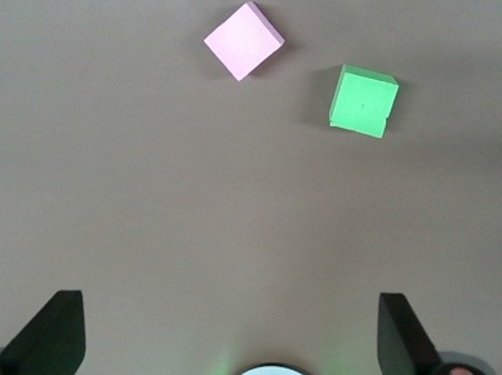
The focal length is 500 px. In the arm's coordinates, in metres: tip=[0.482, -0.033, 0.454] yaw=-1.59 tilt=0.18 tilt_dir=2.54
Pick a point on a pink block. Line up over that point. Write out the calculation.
Pink block: at (245, 40)
Spot straight below the gripper: (290, 95)
Offset right in the image ≈ -0.044 m
Offset up in the image ≈ 0.070 m
Image right, in the arm's axes = (cos(yaw), sin(yaw)) = (cos(-1.59), sin(-1.59)) = (-0.019, -1.000)
Image up, in the arm's axes = (-sin(yaw), cos(yaw)) = (1.000, -0.019)
Move = offset right × image right + offset up × image up = -0.044 × (-0.019, -1.000) + 0.070 × (1.000, -0.019) = (0.071, 0.043) m
New position = tip + move = (0.482, -0.033) + (0.071, 0.043) = (0.553, 0.010) m
Distance to move = √(0.071² + 0.043²) = 0.083 m
Lined up before the move (within 0.02 m)? 0.083 ≥ 0.02, so no
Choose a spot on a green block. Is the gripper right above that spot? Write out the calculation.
Green block: at (365, 92)
Spot straight below the gripper: (290, 95)
Offset right in the image ≈ 0.085 m
Offset up in the image ≈ 0.014 m
Image right, in the arm's axes = (cos(yaw), sin(yaw)) = (cos(-1.59), sin(-1.59)) = (-0.019, -1.000)
Image up, in the arm's axes = (-sin(yaw), cos(yaw)) = (1.000, -0.019)
Move = offset right × image right + offset up × image up = 0.085 × (-0.019, -1.000) + 0.014 × (1.000, -0.019) = (0.012, -0.085) m
New position = tip + move = (0.482, -0.033) + (0.012, -0.085) = (0.494, -0.118) m
Distance to move = √(0.012² + (-0.085)²) = 0.086 m
Lined up (within 0.02 m)? 0.086 ≥ 0.02, so no
